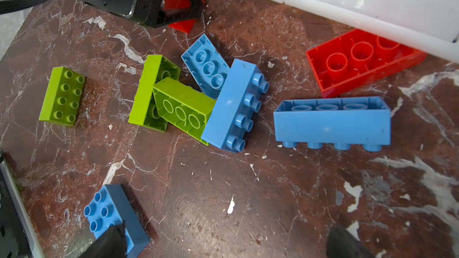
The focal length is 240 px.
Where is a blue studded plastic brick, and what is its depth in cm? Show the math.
Pixel: (230, 122)
Edges: (220, 148), (254, 64)
Apparent size = √((254 - 220)² + (148 - 64)²) = 91 px
Actual size ≈ 6.2 cm
Depth = focal length · actual size / apparent size = 240 · 6.2 / 91 = 16.4 cm
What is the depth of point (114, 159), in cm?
25.4
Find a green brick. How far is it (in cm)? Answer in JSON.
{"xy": [183, 105], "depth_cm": 19.9}
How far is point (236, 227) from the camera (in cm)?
18.1
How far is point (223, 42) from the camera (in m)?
0.233
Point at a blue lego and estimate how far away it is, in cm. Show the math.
Pixel: (207, 66)
Edges: (194, 77), (221, 57)
Apparent size = √((221 - 194)² + (77 - 57)²) = 34 px
Actual size ≈ 3.2 cm
Depth = focal length · actual size / apparent size = 240 · 3.2 / 34 = 22.6 cm
